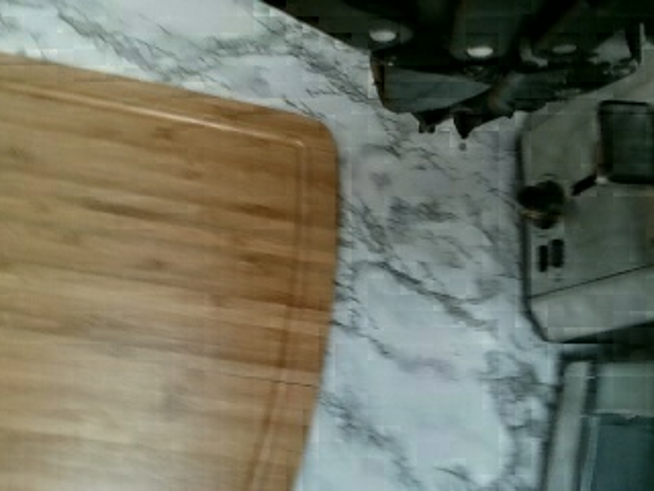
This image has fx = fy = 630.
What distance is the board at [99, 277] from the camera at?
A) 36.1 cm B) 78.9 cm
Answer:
A)
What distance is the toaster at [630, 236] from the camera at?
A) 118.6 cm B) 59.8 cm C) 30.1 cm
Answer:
C)
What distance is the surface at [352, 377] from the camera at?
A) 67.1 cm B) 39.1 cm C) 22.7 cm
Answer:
B)
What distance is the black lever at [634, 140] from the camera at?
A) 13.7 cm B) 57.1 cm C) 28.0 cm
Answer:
C)
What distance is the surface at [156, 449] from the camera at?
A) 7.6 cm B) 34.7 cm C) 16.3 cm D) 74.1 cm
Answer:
B)
